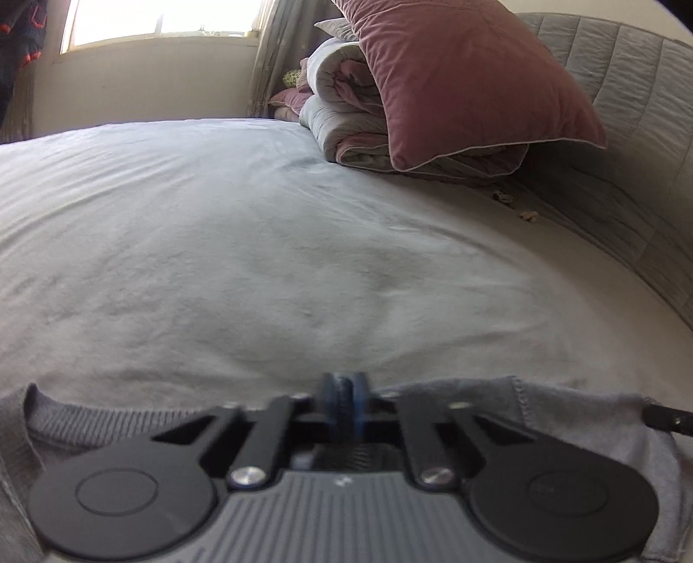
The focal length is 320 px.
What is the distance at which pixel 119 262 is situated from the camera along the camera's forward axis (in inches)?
8.01

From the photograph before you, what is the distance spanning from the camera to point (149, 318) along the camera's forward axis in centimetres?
16.8

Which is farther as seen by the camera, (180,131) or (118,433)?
(180,131)

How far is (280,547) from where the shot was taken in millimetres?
41

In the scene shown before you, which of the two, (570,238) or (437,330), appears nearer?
(437,330)

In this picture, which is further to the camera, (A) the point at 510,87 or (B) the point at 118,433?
(A) the point at 510,87

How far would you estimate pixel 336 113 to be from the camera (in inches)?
23.22

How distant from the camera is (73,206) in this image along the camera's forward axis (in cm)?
26.1

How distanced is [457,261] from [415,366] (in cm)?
16.3

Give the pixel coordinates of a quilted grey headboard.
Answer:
(628, 130)

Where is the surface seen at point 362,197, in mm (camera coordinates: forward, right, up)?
(411, 26, 142)

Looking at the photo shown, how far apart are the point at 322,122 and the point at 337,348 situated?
0.616 m

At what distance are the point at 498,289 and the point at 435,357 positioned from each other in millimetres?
131

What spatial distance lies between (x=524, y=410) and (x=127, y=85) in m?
2.317

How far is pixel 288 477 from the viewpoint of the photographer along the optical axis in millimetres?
60

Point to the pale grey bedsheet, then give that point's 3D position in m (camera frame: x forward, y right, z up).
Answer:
[260,260], at (0.241, -0.063, 0.034)

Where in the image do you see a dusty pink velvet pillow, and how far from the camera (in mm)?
(459, 74), 369 mm

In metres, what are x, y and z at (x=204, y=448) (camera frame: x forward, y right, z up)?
(0.067, -0.033, -0.034)

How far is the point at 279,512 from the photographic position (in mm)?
50

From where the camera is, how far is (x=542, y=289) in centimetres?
30.0
